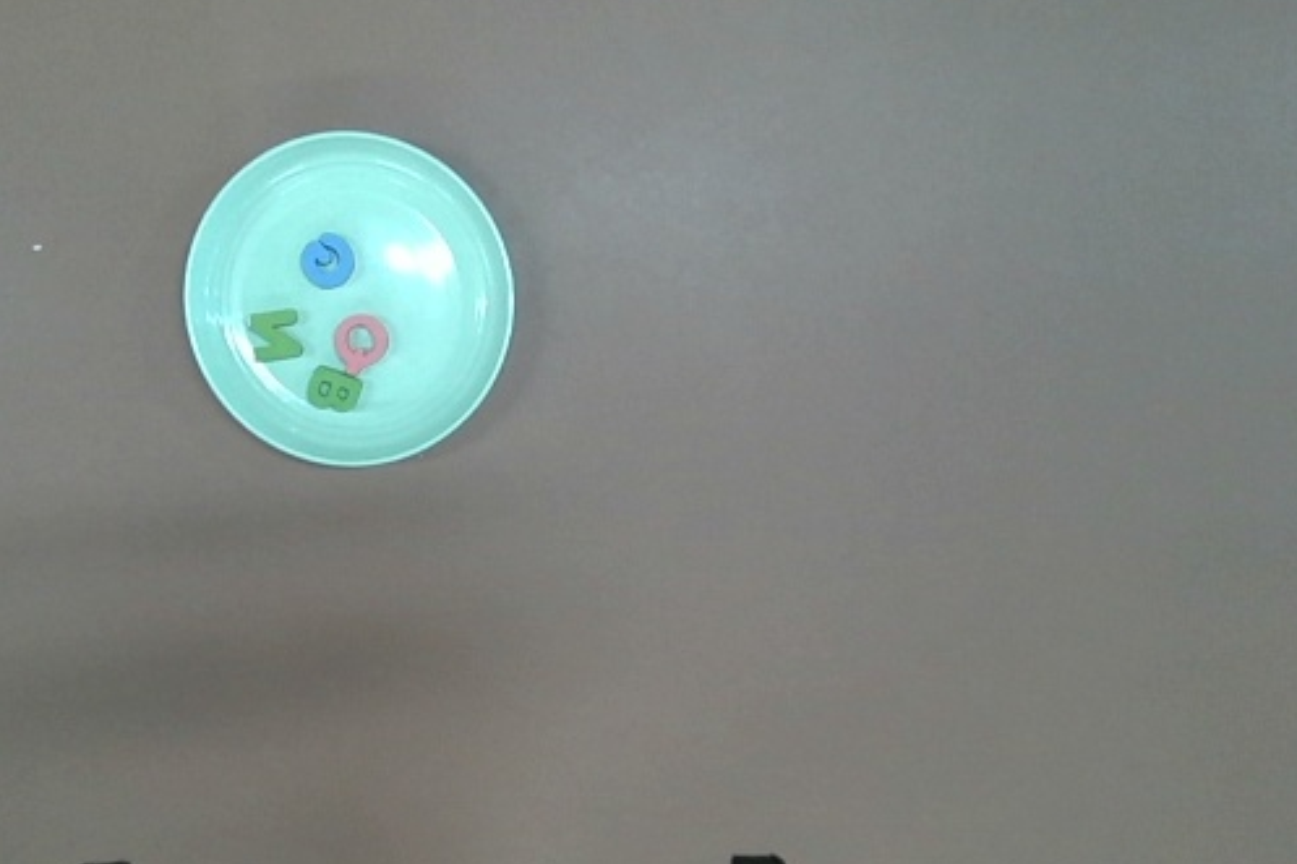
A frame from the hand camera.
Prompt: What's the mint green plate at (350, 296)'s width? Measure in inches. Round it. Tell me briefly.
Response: The width of the mint green plate at (350, 296) is 8 inches.

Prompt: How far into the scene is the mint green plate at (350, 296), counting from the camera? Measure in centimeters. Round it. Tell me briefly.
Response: From the viewpoint of this photo, the mint green plate at (350, 296) is 63 centimeters away.

